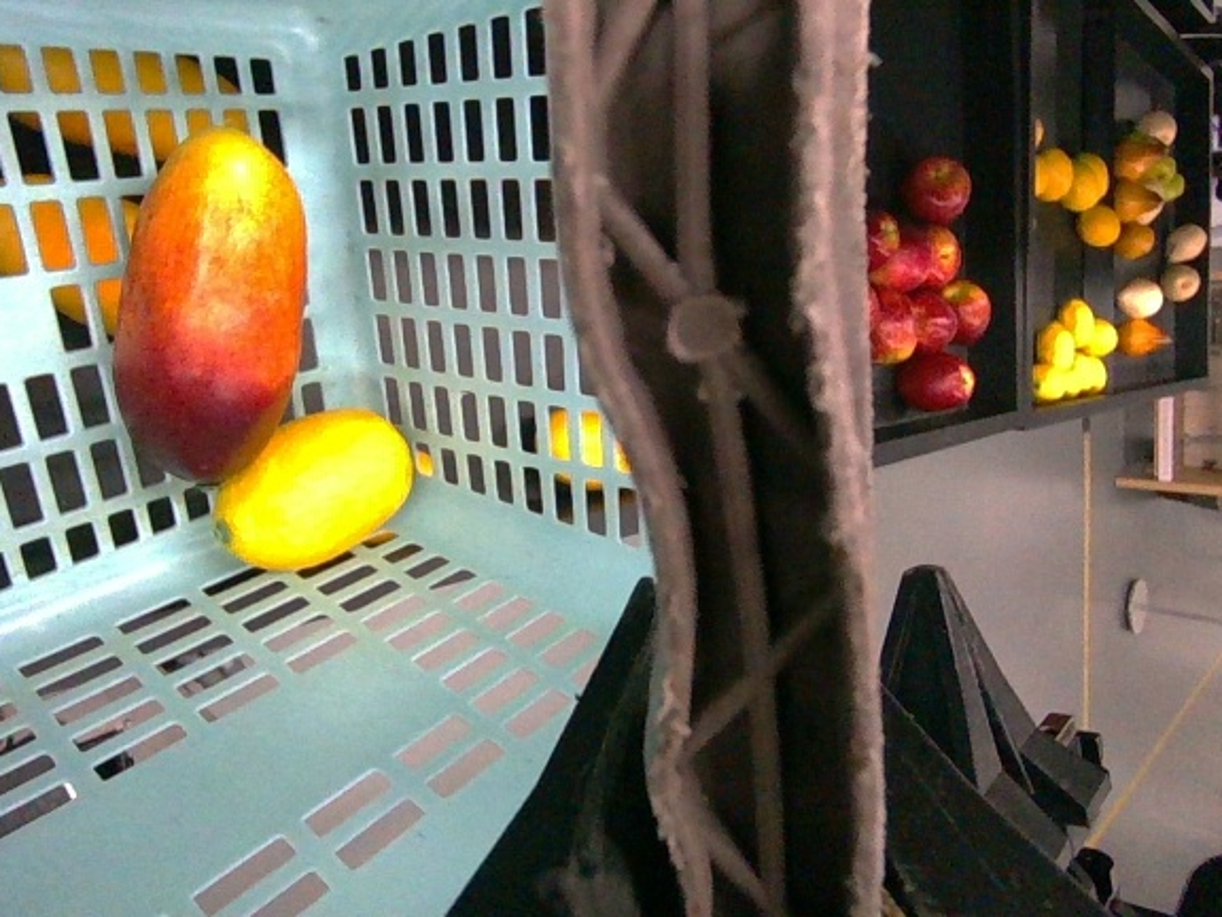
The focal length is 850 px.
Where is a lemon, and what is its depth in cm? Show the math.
Pixel: (317, 491)
Endpoints: (246, 561), (387, 420)
Apparent size = sqrt((387 - 246)^2 + (561 - 420)^2) = 199 px
Real size ≈ 7.5 cm
Depth = focal length * real size / apparent size = 850 * 7.5 / 199 = 32.0 cm
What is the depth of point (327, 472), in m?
0.322
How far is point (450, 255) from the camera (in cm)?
31.7
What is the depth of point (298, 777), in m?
0.236
